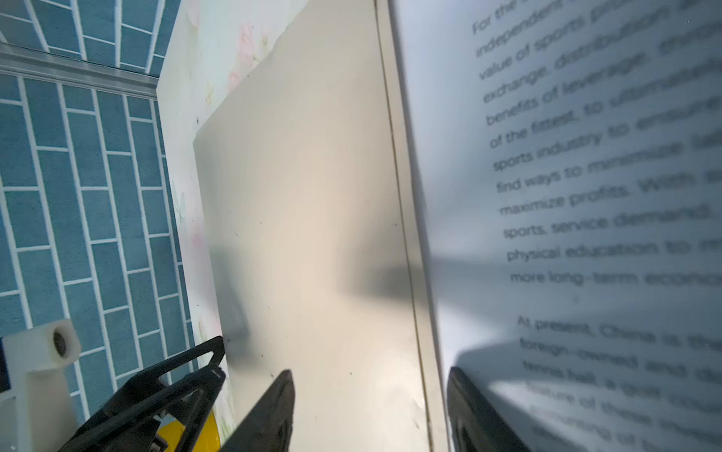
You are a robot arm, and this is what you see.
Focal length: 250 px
(1) The surface at [400, 271] and the text sheet located at [586, 196]: which one is nearer to the camera?
Solution: text sheet located at [586, 196]
(2) Am I right that the surface at [145, 345] is closer to the camera than the surface at [532, 279], or not?
Solution: No
(3) How far away from the viewer does the surface at [362, 187] sit, in m? Leave out the unit.
Solution: 0.111
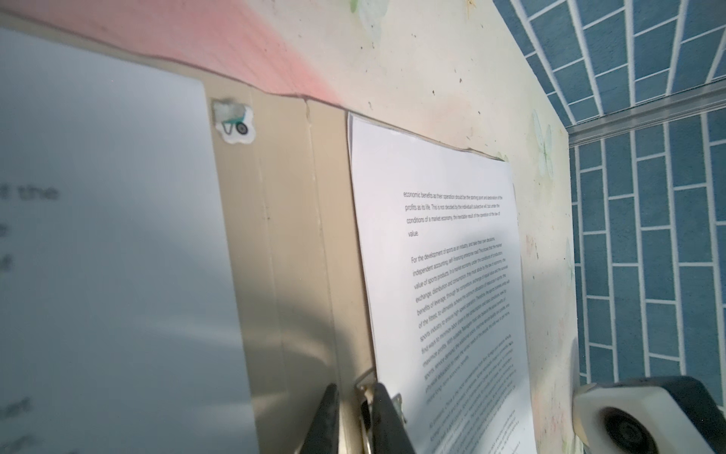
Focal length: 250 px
(4) The small sticker located at [235, 122] and the surface at [655, 118]: which one is nearer to the camera?
Solution: small sticker located at [235, 122]
(5) Am I right that the surface at [290, 176] is closer to the camera than the surface at [612, 296], or not?
Solution: Yes
(6) How far away from the viewer does the surface at [522, 241] sit, in m? Leave out the unit.
Solution: 0.277
